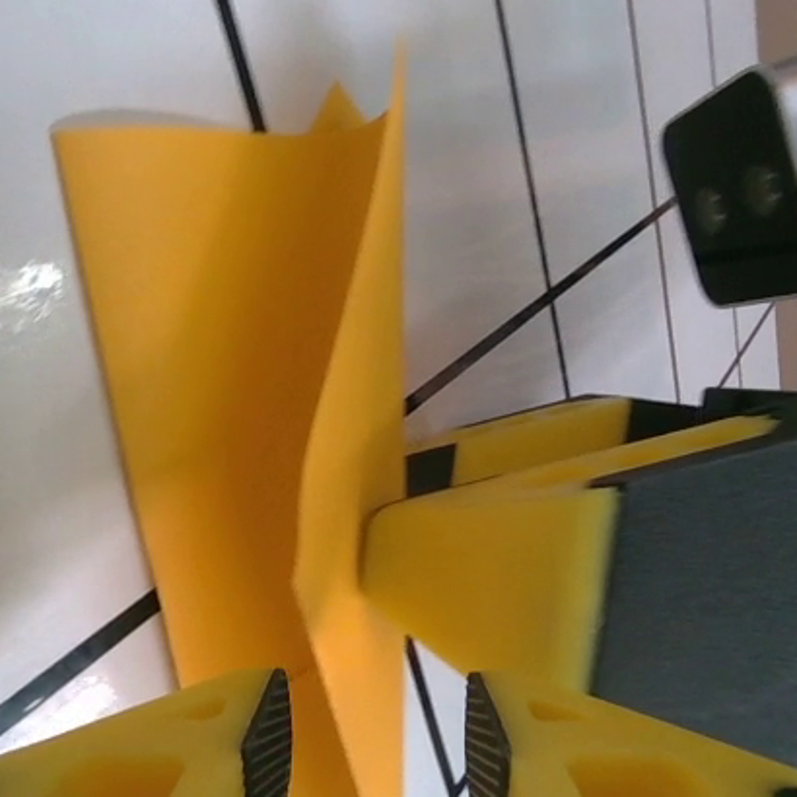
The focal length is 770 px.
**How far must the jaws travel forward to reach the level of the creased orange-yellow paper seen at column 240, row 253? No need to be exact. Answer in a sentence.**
The forward distance from the fingertips along the gripper's axis to the creased orange-yellow paper seen at column 240, row 253 is 0.06 m.

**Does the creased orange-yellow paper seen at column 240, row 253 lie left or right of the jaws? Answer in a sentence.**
From the hand's current position, the creased orange-yellow paper seen at column 240, row 253 is to the left.

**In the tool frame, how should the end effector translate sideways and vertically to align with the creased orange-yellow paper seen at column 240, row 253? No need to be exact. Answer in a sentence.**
To line the gripper up with the creased orange-yellow paper seen at column 240, row 253 in its own frame, it should move 0.02 m to the left and 0.04 m up.

